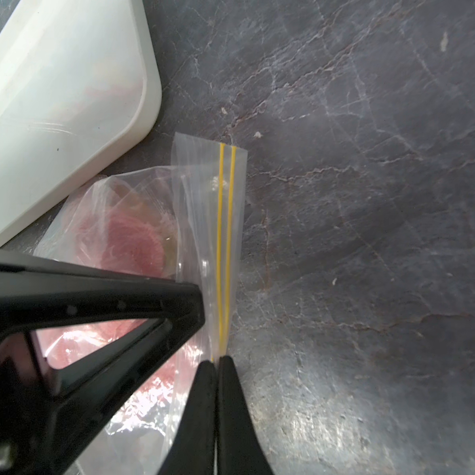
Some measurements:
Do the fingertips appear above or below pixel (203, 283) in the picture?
below

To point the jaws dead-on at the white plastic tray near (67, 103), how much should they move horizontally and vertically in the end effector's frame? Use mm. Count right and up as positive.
-148, 75

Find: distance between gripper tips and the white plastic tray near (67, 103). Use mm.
281

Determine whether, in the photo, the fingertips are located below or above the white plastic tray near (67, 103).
below

